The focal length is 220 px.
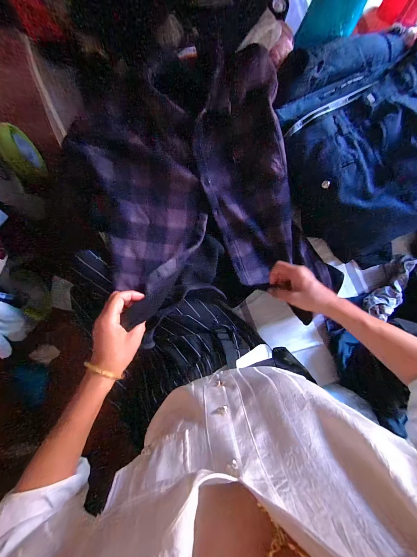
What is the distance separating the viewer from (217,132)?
471 millimetres

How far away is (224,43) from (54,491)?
0.792 metres

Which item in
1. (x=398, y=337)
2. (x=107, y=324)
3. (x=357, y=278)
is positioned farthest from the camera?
(x=357, y=278)

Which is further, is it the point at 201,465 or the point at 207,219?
the point at 207,219

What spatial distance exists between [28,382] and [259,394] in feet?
3.730

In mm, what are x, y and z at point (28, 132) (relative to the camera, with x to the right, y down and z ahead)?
(-1120, -906, 1371)

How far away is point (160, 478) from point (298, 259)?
1.569 feet

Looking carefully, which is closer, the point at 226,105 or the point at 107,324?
the point at 107,324

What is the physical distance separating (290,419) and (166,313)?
299mm

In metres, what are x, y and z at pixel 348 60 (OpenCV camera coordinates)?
(0.297, -0.459, 0.466)

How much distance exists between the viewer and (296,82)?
18.07 inches

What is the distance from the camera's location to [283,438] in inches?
7.81

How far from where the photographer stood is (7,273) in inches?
27.55

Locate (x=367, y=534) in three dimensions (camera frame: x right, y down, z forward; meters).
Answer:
(0.097, 0.156, 0.135)

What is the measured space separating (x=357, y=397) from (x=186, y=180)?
654mm

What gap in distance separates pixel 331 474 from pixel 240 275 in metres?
0.388

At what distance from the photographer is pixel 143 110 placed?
457mm

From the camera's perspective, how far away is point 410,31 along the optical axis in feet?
1.656

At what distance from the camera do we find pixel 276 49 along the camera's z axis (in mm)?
438

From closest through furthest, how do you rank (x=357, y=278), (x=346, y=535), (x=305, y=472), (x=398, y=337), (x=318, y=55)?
1. (x=346, y=535)
2. (x=305, y=472)
3. (x=398, y=337)
4. (x=318, y=55)
5. (x=357, y=278)

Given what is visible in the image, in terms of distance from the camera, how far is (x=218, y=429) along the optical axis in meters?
0.225

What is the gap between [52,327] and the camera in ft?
3.393

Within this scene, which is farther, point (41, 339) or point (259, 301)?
point (41, 339)
